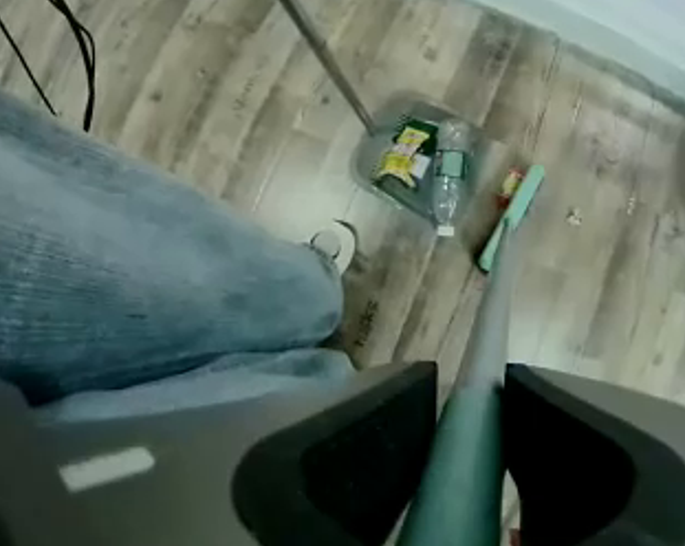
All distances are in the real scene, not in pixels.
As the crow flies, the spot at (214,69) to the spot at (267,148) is 12.0 inches.
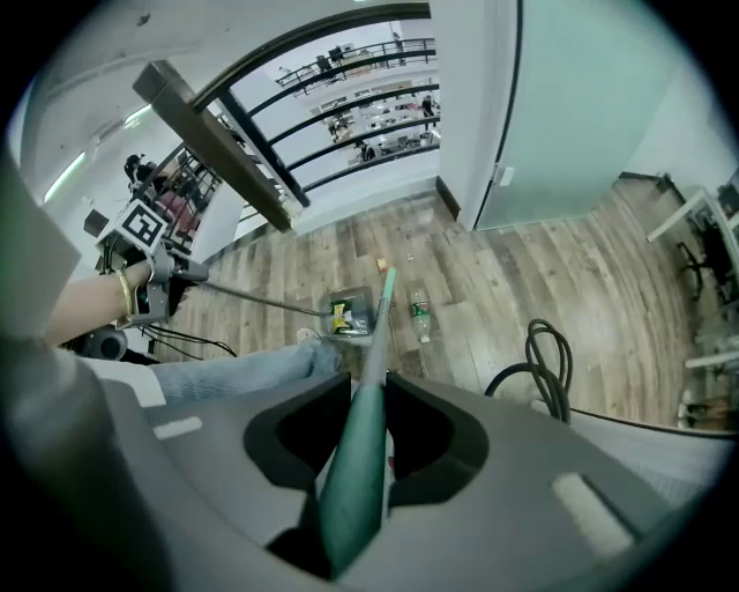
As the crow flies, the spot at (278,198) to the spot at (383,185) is 29.2 inches.
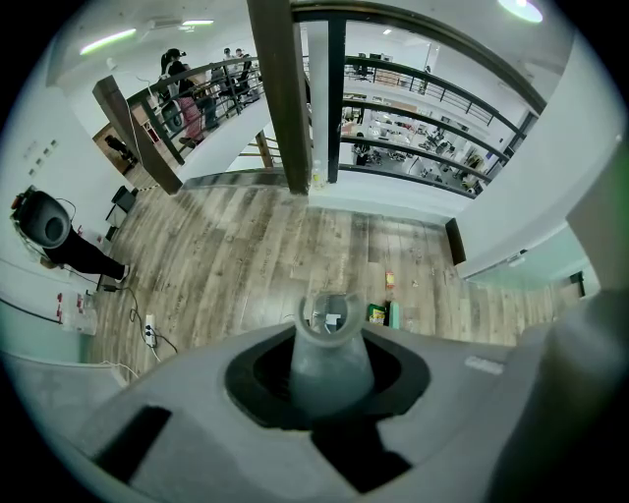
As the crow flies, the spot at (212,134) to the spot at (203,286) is 93.4 inches.
